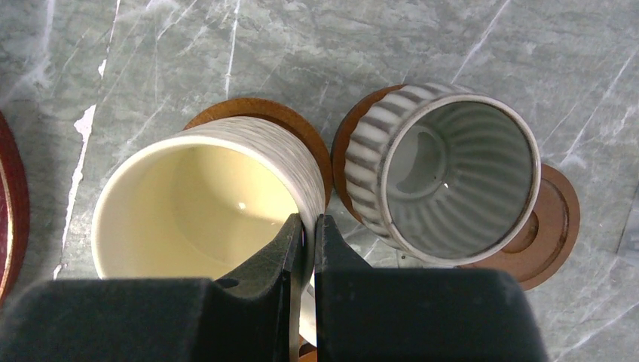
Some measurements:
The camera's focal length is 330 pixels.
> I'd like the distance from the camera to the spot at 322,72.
22.4cm
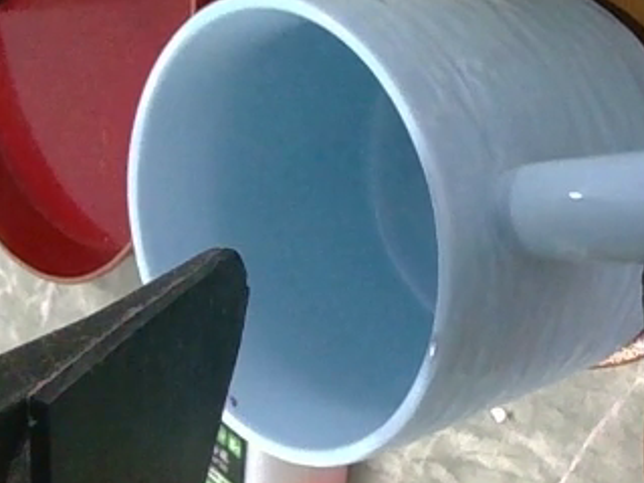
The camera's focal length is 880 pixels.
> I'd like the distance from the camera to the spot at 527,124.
14.5cm
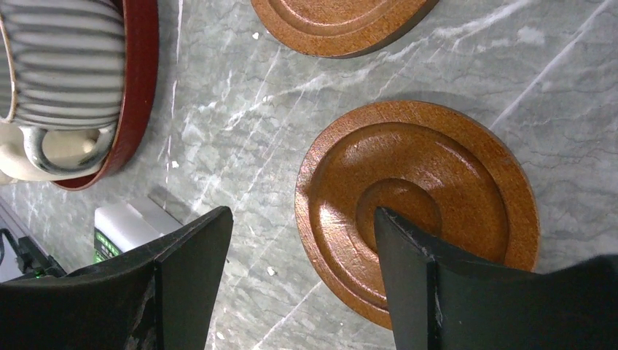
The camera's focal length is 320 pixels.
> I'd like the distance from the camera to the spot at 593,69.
10.5cm
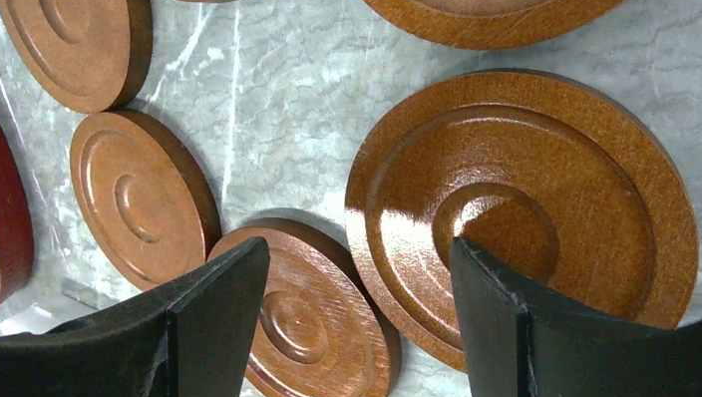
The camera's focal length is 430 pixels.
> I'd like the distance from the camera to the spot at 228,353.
11.4cm
